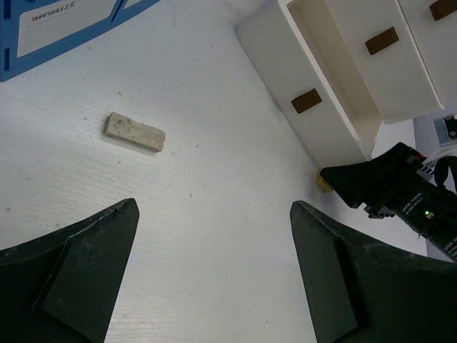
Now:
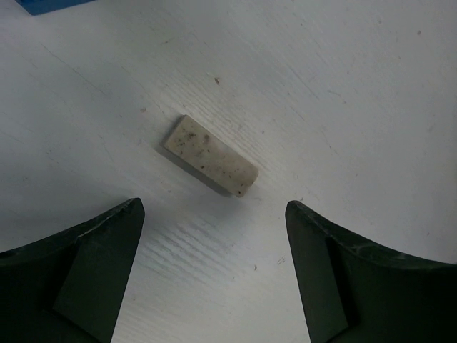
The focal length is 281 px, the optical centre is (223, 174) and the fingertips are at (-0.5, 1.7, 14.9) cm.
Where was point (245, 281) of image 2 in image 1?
[189, 206]
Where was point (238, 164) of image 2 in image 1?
[152, 131]
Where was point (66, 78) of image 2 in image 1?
[33, 112]
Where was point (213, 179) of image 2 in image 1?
[142, 143]
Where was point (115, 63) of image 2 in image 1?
[59, 97]
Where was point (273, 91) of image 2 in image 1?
[152, 91]
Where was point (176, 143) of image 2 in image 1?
[113, 128]
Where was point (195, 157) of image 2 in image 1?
[127, 133]
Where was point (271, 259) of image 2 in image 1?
[197, 187]
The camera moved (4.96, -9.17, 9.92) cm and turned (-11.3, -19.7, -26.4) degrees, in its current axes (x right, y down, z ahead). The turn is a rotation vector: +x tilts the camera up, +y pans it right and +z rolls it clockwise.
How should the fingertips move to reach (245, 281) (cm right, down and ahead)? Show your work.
In image 1: (189, 206)
Lens distortion: small
Corrected for the turn = (189, 206) rotated by (11.3, 19.7, 26.4) degrees = (286, 156)
Shift in y = 156 - 281 = -125 px
Pixels from centre = 156 - 174 = -18 px
Depth = (focal length * move down - pixels from centre * move ahead) / shift = (281 * (-9.17) - (-18) * 9.92) / (-125) = (-2576.77 - (-178.56)) / (-125) = -2398.21 / (-125) = 19.2 cm
Right of the camera = (x - centre x) * depth / focal length = (245 - 223) * 19.2 / 281 = 1.5 cm
Down from the camera = (y - centre y) * depth / focal length = (281 - 174) * 19.2 / 281 = 7.3 cm
Offset = (right, down, depth) - fingertips = (1.5, 7.3, 19.2) - (-0.5, 1.7, 14.9) = (2.0, 5.6, 4.3) cm
Between the fingers? no
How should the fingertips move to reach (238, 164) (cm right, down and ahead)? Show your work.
In image 1: (152, 131)
Lens distortion: small
Corrected for the turn = (152, 131) rotated by (11.3, 19.7, 26.4) degrees = (287, 68)
Shift in y = 68 - 164 = -96 px
Pixels from centre = 68 - 174 = -106 px
Depth = (focal length * move down - pixels from centre * move ahead) / shift = (281 * (-9.17) - (-106) * 9.92) / (-96) = (-2576.77 - (-1051.52)) / (-96) = -1525.25 / (-96) = 15.9 cm
Right of the camera = (x - centre x) * depth / focal length = (238 - 223) * 15.9 / 281 = 0.8 cm
Down from the camera = (y - centre y) * depth / focal length = (164 - 174) * 15.9 / 281 = -0.6 cm
Offset = (right, down, depth) - fingertips = (0.8, -0.6, 15.9) - (-0.5, 1.7, 14.9) = (1.3, -2.3, 1.0) cm
Between the fingers? no
